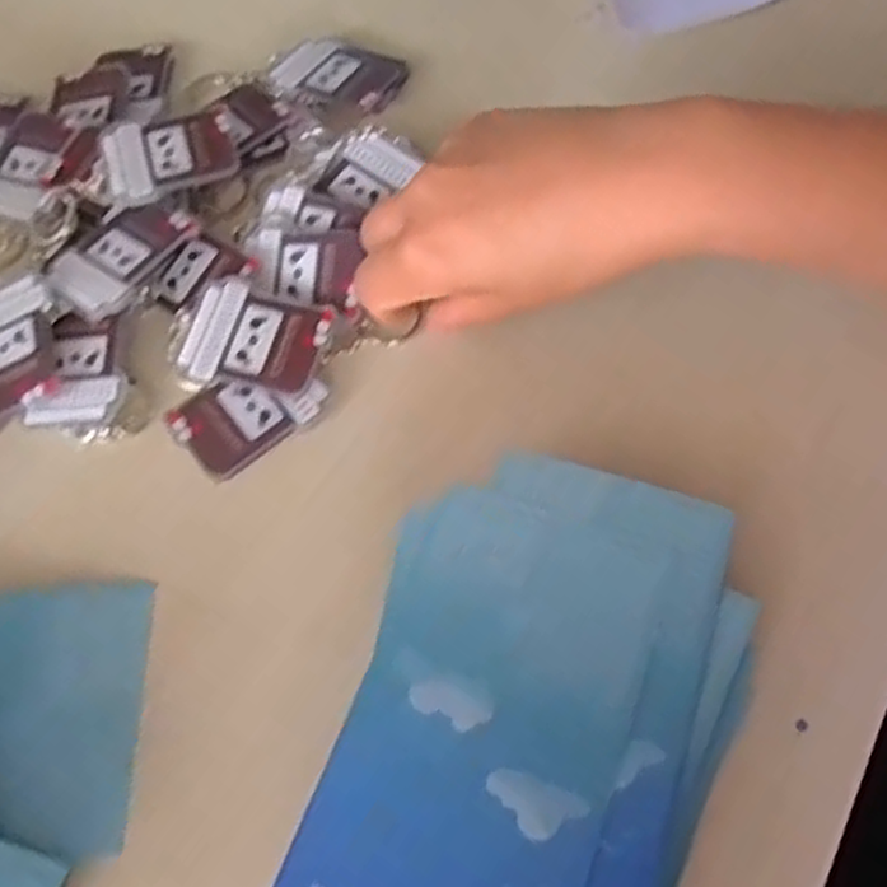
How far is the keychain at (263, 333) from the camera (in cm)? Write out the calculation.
Opposite edges: (177, 333), (331, 333)
Actual size: about 5.8 cm
Size in pixels = 331 - 177 = 154 px
Focal length: about 930 px
Distance = focal length * actual size / size in pixels = 930 * 5.8 / 154 = 35.0 cm
